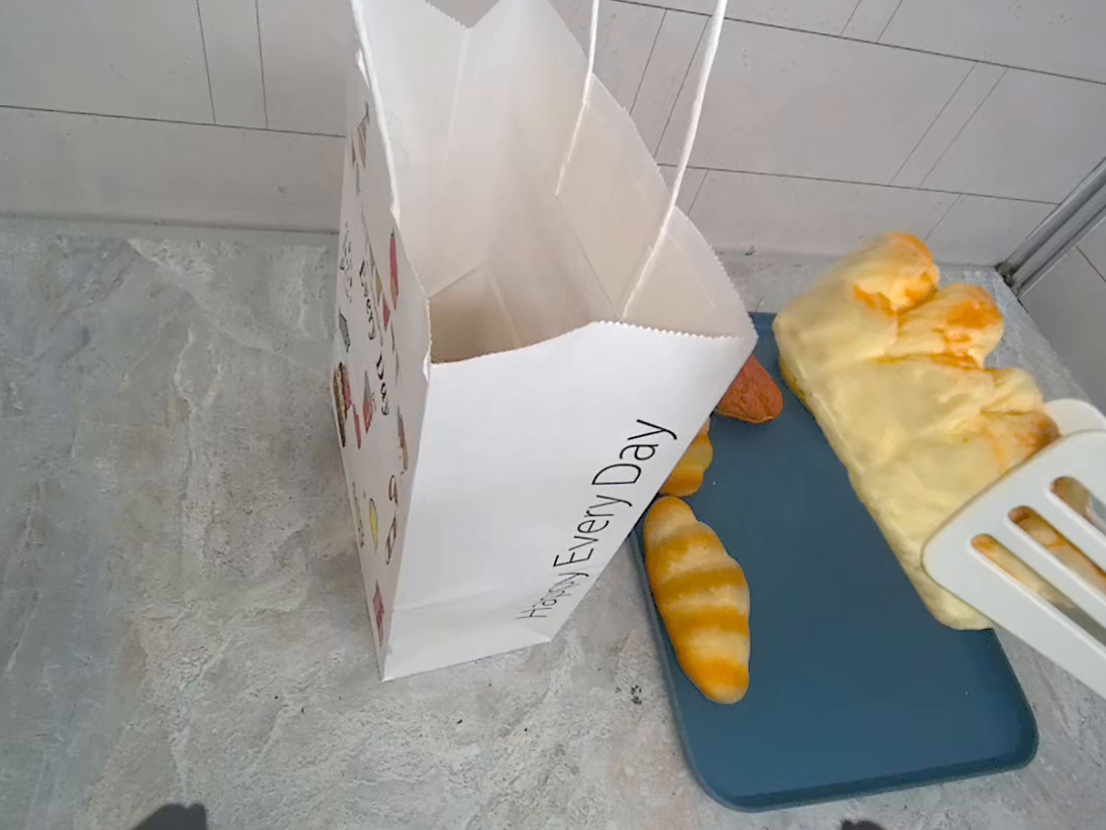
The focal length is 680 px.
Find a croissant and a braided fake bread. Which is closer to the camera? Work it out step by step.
Croissant: at (698, 605), depth ≈ 43.9 cm
Braided fake bread: at (897, 405), depth ≈ 18.0 cm
Compare the depths: 18.0 < 43.9
Closer: braided fake bread
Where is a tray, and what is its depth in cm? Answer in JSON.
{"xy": [845, 698], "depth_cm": 46.4}
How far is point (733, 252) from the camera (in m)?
0.726
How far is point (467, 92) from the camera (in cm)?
32.6
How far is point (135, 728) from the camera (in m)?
0.363
